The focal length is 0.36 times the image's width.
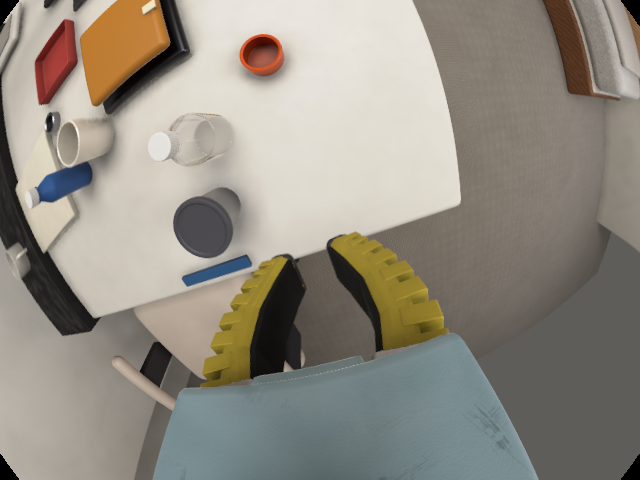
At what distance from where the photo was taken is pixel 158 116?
0.239 meters

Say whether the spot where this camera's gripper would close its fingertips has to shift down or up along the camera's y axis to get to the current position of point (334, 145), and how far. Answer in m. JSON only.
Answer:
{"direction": "up", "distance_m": 0.140}

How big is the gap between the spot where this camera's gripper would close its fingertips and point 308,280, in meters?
1.194

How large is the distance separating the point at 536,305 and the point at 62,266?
3.542m

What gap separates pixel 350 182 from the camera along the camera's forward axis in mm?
307

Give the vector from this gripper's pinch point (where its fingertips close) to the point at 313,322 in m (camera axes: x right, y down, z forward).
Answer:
(-0.041, 0.534, 1.343)

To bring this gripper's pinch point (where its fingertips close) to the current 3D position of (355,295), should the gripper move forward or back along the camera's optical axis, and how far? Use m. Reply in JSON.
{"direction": "back", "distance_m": 0.024}

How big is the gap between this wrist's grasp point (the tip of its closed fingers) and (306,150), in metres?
0.197

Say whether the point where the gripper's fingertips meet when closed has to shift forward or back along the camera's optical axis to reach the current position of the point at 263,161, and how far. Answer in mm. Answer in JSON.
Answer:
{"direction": "forward", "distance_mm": 147}

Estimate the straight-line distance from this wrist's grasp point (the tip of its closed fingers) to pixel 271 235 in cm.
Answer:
21.1

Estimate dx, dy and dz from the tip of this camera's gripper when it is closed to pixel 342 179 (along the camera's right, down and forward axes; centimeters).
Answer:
(3.3, -9.9, 16.6)

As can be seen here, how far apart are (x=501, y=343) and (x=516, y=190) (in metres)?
2.028

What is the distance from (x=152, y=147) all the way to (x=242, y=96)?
0.147m

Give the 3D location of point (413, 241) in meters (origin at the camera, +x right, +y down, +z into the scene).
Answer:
(0.527, 0.008, 1.235)

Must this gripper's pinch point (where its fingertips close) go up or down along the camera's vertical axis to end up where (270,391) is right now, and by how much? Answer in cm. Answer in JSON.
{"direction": "down", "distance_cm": 1.8}

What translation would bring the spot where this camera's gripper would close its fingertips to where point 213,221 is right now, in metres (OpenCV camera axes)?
(-0.113, -0.037, 0.094)

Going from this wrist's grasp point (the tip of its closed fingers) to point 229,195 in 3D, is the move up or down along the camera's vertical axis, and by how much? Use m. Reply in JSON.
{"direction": "up", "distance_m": 0.075}

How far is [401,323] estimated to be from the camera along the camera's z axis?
64 millimetres

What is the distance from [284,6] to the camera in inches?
7.31

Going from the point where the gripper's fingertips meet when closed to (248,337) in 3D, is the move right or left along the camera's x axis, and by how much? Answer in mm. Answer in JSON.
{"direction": "left", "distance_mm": 25}
